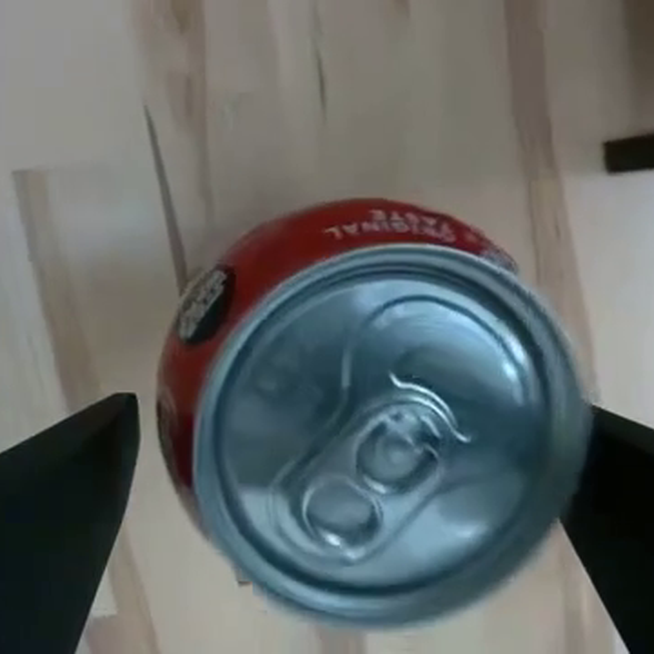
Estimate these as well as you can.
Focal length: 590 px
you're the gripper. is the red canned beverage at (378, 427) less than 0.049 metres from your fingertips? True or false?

True

